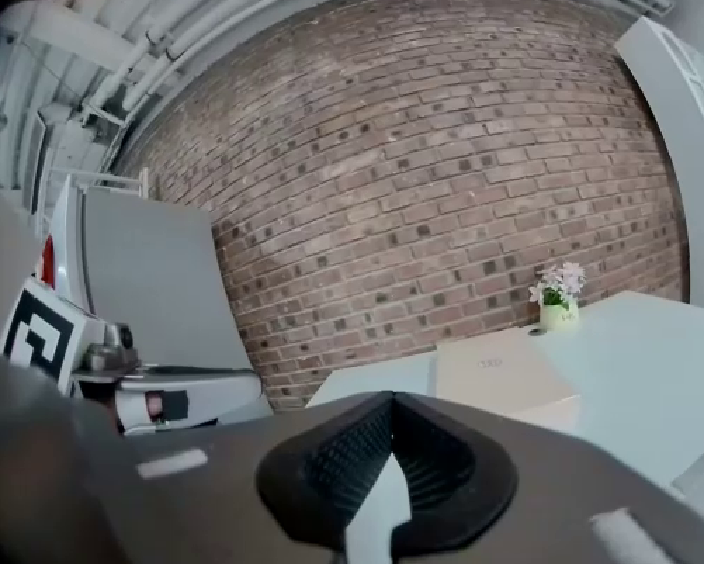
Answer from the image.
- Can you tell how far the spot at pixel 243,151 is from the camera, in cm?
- The spot at pixel 243,151 sits about 80.4cm away.
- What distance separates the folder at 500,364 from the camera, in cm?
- Roughly 34.5cm.
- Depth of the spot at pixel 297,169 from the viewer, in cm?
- I'd say 74.2cm.
